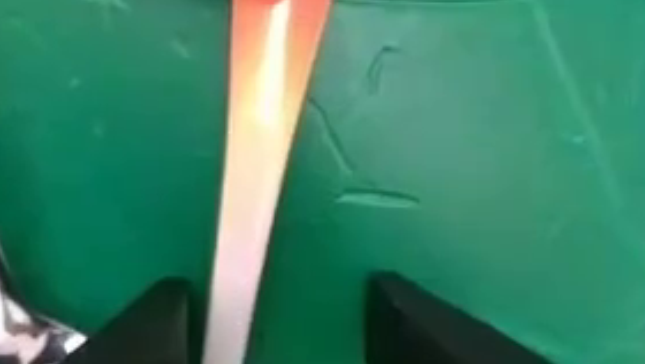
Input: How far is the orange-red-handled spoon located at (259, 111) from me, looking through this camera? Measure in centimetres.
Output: 10.8
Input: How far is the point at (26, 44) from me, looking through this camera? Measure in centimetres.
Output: 10.3
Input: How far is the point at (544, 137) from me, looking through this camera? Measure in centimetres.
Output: 11.7
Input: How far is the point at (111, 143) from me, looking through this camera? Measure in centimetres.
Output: 10.6
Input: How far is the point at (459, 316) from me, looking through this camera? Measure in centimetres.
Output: 9.3
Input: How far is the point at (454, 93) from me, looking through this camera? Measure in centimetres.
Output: 11.5
